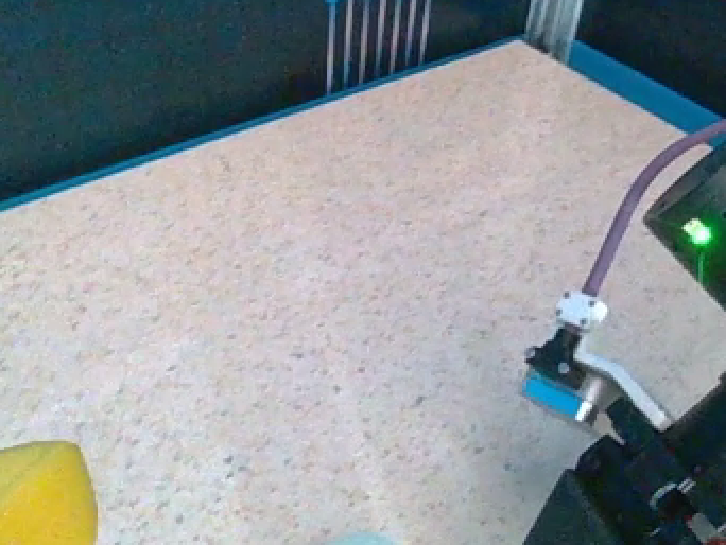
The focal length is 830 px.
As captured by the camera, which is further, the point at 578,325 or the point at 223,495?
the point at 223,495

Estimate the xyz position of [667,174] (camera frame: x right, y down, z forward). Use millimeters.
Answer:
(250, -80, 657)

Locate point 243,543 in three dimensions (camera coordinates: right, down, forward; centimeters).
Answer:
(-5.5, 12.5, 40.2)

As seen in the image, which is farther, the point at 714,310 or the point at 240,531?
the point at 714,310

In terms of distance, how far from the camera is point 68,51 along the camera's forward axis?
22.00 inches

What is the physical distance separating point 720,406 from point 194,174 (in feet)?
1.349

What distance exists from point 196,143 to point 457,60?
27.7cm

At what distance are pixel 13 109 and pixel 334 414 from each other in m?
0.304

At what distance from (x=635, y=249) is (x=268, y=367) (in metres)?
0.277

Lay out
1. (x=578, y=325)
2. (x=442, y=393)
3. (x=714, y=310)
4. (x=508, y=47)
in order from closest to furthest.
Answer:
(x=578, y=325) < (x=442, y=393) < (x=714, y=310) < (x=508, y=47)

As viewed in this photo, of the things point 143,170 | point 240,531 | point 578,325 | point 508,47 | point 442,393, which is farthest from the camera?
point 508,47

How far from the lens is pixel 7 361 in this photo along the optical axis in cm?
47.2

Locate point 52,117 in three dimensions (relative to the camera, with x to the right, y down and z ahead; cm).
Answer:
(-21.6, -10.8, 58.1)

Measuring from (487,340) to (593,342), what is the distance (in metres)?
0.067

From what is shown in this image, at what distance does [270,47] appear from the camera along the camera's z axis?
663mm

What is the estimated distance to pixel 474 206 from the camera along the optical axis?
606mm

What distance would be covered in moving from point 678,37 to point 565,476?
56.7cm

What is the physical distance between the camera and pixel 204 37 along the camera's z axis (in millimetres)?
618

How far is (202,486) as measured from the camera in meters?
0.423

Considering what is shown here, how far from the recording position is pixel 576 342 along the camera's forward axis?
1.212 feet

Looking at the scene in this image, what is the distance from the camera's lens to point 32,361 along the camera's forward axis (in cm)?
47.4

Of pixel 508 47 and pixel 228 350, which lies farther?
pixel 508 47

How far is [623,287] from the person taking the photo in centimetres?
55.1
